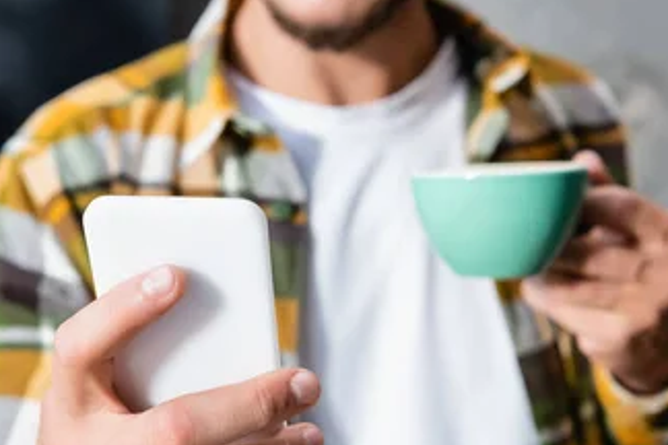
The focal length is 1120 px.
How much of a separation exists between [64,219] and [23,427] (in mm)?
199

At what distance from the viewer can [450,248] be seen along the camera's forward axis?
0.82 m

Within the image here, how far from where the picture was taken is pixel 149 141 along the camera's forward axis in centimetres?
111

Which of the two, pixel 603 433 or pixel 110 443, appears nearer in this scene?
pixel 110 443

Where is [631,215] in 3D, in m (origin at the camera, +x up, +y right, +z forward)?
(0.01, 0.24, 0.90)

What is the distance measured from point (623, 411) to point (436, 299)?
206 mm

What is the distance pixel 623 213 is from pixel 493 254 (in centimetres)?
15

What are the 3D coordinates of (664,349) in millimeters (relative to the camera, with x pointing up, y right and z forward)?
(-112, 292, 1002)

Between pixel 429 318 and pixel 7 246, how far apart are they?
0.41 meters

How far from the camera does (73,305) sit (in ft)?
3.30

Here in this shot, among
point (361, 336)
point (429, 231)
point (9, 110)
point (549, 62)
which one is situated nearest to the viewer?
point (429, 231)

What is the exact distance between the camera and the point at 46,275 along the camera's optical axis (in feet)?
3.35

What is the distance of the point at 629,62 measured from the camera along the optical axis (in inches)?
72.5

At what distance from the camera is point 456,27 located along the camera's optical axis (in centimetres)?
126

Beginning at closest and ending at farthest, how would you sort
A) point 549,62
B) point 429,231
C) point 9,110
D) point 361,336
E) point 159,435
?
point 159,435 → point 429,231 → point 361,336 → point 549,62 → point 9,110

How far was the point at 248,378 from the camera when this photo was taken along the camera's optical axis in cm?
58

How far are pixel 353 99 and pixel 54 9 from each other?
0.64 m

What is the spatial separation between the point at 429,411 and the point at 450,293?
13 cm

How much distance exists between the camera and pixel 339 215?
1.10 metres

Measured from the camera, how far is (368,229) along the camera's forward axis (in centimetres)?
111

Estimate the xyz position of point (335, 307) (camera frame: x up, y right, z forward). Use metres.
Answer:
(-0.08, 0.00, 1.07)

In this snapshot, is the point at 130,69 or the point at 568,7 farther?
the point at 568,7

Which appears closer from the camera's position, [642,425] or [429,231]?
[429,231]
